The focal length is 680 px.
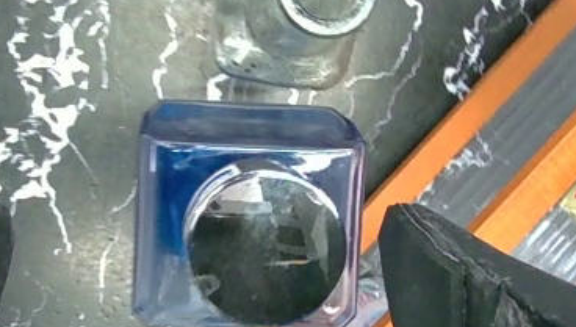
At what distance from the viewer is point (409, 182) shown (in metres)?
0.446

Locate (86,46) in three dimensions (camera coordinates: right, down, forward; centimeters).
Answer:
(-13.1, -7.6, 42.8)

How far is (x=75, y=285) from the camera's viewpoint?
44.3 cm

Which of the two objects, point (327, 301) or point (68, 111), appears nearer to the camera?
point (327, 301)

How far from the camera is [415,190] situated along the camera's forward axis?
17.58 inches

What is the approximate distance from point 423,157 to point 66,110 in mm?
233

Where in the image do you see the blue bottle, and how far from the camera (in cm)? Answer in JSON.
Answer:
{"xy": [248, 224], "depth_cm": 15.0}

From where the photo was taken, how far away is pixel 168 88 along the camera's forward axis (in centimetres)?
43.8

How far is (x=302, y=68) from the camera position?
24.2 cm

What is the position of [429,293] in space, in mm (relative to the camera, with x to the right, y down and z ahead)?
(24, 22, 119)

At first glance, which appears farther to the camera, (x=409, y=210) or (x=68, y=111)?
(x=68, y=111)

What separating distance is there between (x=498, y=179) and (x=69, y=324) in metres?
0.305

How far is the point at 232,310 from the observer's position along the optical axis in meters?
0.152

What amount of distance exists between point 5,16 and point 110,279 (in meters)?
0.184

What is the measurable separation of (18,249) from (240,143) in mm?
322

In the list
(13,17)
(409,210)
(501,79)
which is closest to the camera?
(409,210)

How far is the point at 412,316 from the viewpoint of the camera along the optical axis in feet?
0.424

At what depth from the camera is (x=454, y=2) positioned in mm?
462
